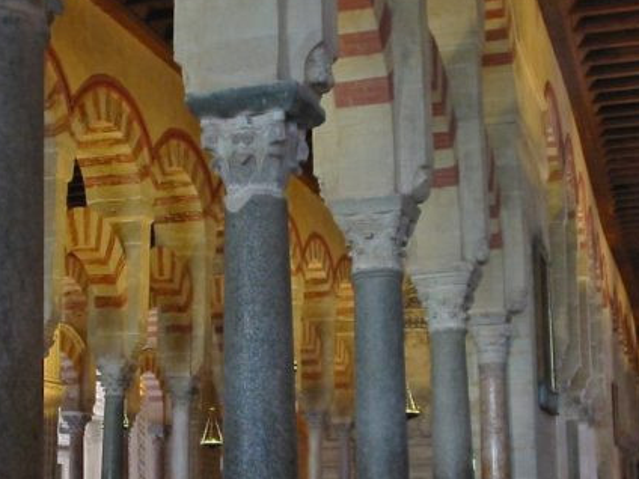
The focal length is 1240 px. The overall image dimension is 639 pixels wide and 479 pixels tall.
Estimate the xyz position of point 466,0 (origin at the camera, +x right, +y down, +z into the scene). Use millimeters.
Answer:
(915, -1493, 7916)

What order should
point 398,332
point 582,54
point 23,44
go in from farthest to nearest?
point 582,54 → point 398,332 → point 23,44

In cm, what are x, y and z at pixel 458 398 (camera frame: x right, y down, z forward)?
(78, 89, 703)

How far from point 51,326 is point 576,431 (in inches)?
238

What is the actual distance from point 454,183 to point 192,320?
5.36 m

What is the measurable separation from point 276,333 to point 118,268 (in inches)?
286

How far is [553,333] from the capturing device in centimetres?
1063

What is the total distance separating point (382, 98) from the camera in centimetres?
631

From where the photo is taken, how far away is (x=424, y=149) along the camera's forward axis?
6.27m

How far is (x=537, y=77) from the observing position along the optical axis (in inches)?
405

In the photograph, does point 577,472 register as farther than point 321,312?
No

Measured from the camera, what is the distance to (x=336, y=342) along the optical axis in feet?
58.2

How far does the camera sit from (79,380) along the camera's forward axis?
15757 millimetres

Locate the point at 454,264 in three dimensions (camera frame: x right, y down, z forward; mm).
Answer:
(805, 150, 7507)

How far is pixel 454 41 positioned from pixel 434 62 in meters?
0.74

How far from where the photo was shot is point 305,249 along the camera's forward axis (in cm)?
1543

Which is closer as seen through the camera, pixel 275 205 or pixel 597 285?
pixel 275 205

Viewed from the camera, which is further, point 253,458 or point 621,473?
point 621,473

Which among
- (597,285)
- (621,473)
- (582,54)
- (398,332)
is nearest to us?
(398,332)

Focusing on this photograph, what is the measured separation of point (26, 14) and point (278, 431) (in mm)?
1818

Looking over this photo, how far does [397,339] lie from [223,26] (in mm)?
1809

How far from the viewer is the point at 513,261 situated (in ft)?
28.5

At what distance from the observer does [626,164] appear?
1582 cm
